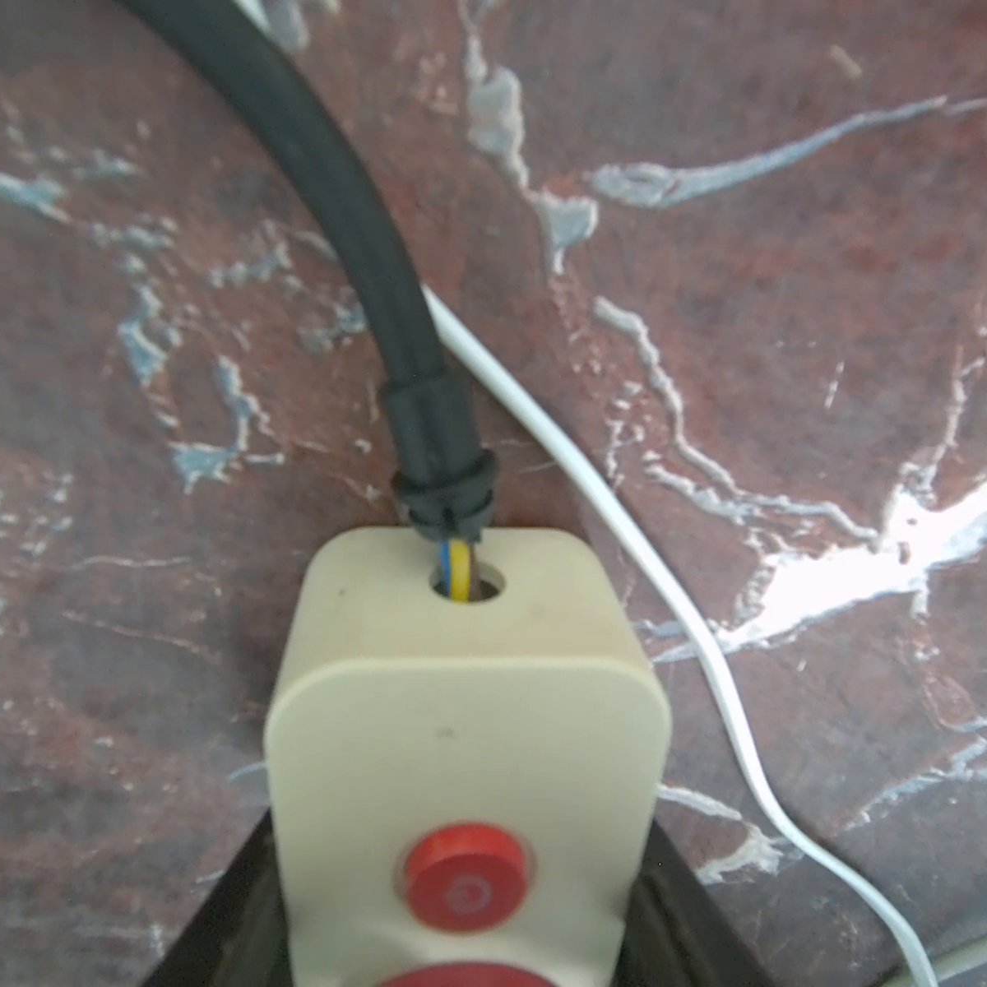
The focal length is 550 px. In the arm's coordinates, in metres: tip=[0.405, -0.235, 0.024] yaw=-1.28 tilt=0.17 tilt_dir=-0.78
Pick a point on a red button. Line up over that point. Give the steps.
Red button: pixel (463, 873)
Where the gripper would land: (453, 804)
Offset right in the picture ≈ -0.002 m
Offset up in the picture ≈ 0.018 m (measured in the arm's xy plane; from this camera angle, the point appears below the landing spot)
Picture right, in the arm's axes = (cos(yaw), sin(yaw)) = (cos(-1.28), sin(-1.28)) = (0.287, -0.958)
Picture up, in the arm's axes = (-sin(yaw), cos(yaw)) = (0.958, 0.287)
Move = offset right * picture right + offset up * picture up = -0.002 * (0.287, -0.958) + 0.018 * (0.958, 0.287) = (0.017, 0.007) m
New position = tip + move = (0.405, -0.235) + (0.017, 0.007) = (0.422, -0.228) m
Distance to move = sqrt(0.017^2 + 0.007^2) = 0.018 m
Already lined up (within 0.02 m)? 0.018 < 0.02, so yes
